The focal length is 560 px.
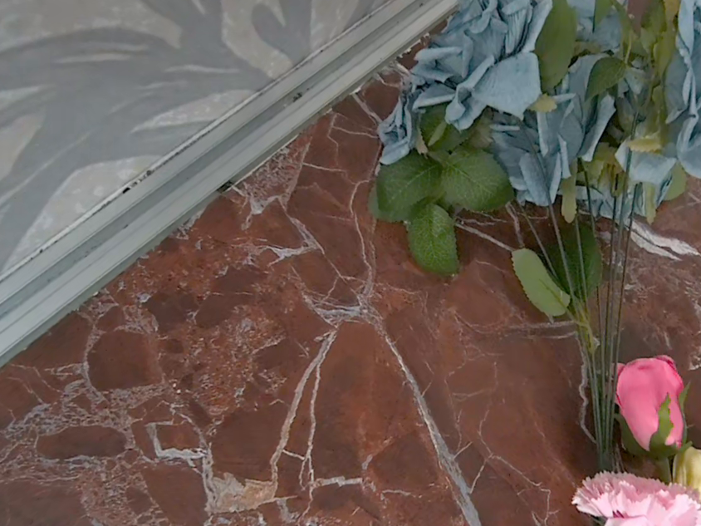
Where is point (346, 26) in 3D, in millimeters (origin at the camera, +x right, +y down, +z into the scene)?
(3, -180, 489)

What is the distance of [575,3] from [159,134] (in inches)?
11.06

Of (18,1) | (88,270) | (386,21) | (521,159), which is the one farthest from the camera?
(386,21)

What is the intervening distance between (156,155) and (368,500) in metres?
0.264

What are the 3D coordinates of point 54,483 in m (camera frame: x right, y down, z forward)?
(-0.145, 0.107, 0.327)

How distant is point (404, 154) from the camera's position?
35.5 cm

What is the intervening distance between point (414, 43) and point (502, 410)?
26.5 cm

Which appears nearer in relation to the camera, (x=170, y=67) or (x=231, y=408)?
(x=231, y=408)

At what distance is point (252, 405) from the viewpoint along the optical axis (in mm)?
340

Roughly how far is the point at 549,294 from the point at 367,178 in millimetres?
142

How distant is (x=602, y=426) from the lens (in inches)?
12.38

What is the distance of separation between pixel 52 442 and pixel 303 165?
200 mm

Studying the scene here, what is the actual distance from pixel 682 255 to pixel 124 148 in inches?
15.42

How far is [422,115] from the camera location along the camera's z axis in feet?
1.129

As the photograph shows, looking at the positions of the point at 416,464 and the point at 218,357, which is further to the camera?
the point at 218,357

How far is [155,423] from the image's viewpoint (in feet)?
1.107

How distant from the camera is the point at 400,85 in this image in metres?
0.416

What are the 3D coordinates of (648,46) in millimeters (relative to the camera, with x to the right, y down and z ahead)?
(171, -119, 300)

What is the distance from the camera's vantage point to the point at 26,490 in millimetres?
326

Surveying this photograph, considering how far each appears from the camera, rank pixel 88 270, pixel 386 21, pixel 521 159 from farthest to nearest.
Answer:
pixel 386 21, pixel 88 270, pixel 521 159

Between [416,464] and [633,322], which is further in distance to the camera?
[633,322]

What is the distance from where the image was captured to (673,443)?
29.0 centimetres

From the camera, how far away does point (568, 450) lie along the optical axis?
32.9 cm
